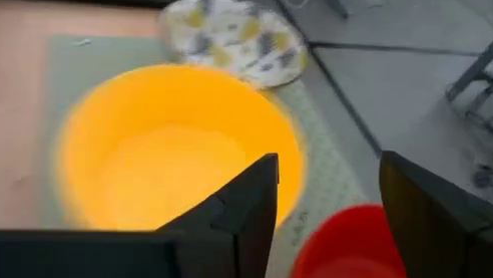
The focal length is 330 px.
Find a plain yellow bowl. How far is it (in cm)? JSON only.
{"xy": [174, 125], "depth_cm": 21.3}
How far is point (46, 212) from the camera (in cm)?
29.3
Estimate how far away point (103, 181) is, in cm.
17.6
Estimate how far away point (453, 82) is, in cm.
269.6
